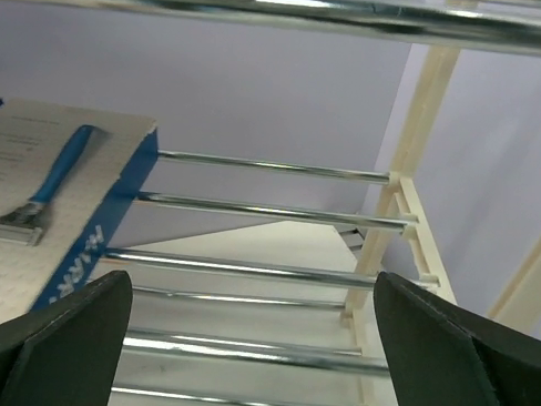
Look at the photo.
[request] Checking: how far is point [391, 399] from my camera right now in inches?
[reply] The depth is 15.4 in.
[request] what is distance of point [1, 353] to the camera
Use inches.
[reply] I'd say 3.0 in.
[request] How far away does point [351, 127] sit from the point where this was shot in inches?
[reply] Around 21.8 in.
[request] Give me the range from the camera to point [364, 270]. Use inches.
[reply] I'd say 16.2 in.
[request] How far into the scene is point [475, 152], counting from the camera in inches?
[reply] It's roughly 17.2 in from the lens.
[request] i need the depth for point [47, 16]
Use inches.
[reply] It's 15.1 in away.
